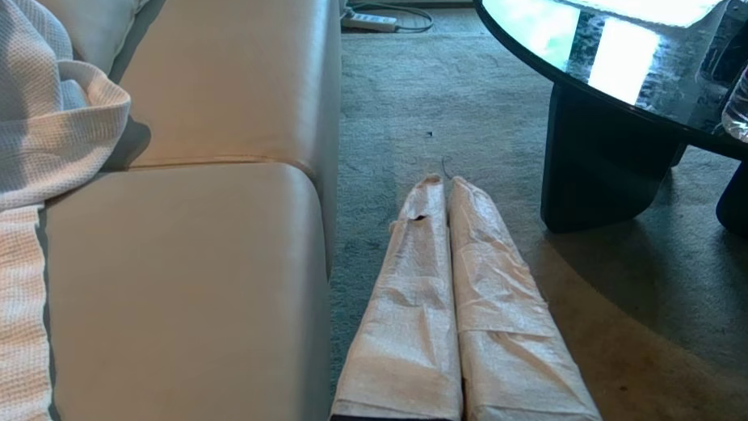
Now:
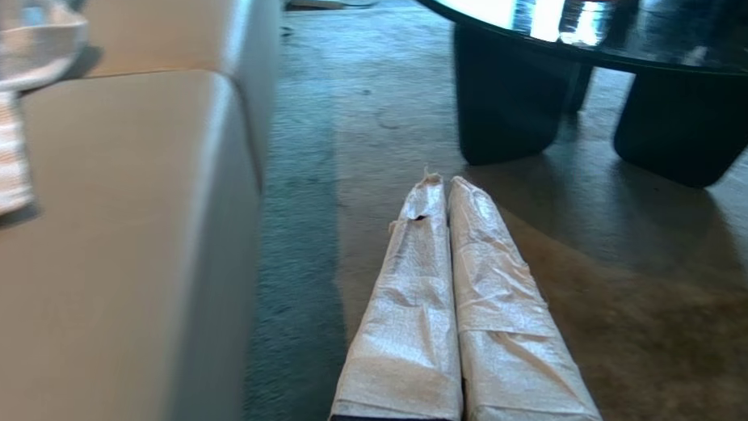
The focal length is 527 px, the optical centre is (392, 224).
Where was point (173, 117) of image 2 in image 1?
[243, 246]
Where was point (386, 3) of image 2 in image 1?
[444, 27]
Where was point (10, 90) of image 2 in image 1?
[36, 200]
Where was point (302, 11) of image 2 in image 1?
[353, 34]
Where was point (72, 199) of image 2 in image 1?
[113, 407]
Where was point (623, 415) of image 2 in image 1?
out of view
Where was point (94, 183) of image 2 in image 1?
[144, 372]
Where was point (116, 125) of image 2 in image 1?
[170, 261]
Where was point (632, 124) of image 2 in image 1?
[743, 191]
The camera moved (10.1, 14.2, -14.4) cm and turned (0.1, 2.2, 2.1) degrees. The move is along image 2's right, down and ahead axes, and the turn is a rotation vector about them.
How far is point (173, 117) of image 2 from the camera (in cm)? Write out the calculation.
Match in image 1: (243, 246)
Lens distortion: small
With the camera's turn undone = (243, 246) rotated by (-0.1, -2.2, -2.1) degrees = (222, 253)
Parallax in y = 253 - 117 = 136 px
Pixels from centre = 253 - 224 = 29 px
Depth = (focal length × move down - pixels from centre × move ahead) / parallax = (527 × 14.2 - 29 × (-14.4)) / 136 = (7483.4 - (-417.6)) / 136 = 7901 / 136 = 58.1 cm
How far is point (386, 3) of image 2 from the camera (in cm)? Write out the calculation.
Match in image 1: (444, 27)
Lens distortion: small
With the camera's turn undone = (444, 27) rotated by (-0.1, -2.2, -2.1) degrees = (416, 27)
Parallax in x = 416 - 386 = 30 px
Pixels from centre = 416 - 392 = 24 px
Depth = (focal length × move right - pixels from centre × move ahead) / parallax = (527 × 10.1 - 24 × (-14.4)) / 30 = (5322.7 - (-345.6)) / 30 = 5668.3 / 30 = 188.9 cm
